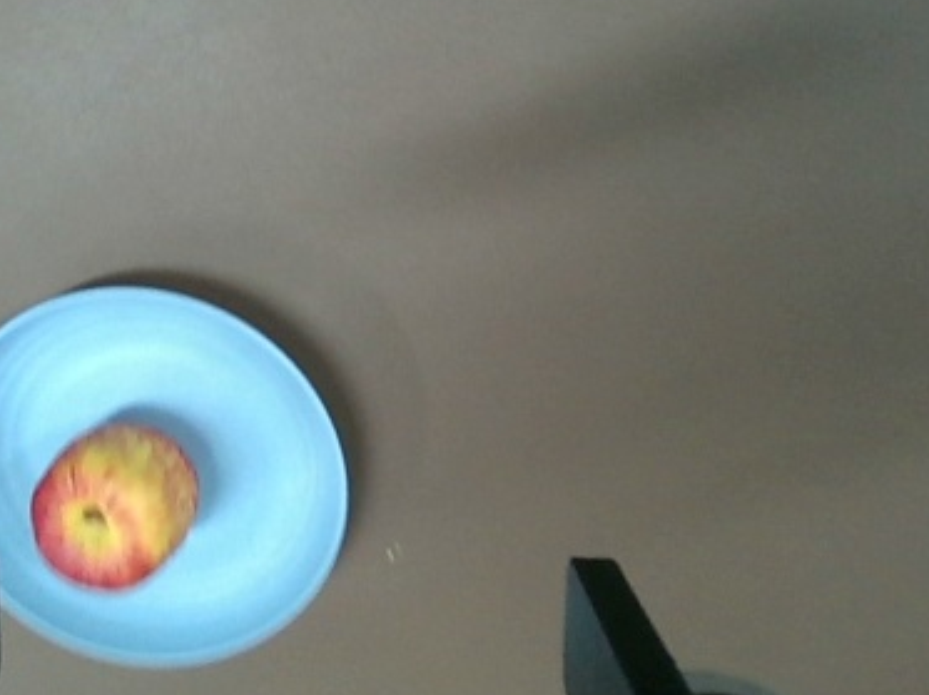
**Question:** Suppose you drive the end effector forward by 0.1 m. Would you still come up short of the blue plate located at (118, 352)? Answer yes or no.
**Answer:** yes

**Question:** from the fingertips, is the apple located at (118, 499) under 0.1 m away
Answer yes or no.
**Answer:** no

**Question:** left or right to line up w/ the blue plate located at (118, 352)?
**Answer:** Confirmed: left.

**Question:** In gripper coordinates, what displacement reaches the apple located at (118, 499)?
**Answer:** It's 0.089 m to the left, 0.069 m down and 0.252 m forward.

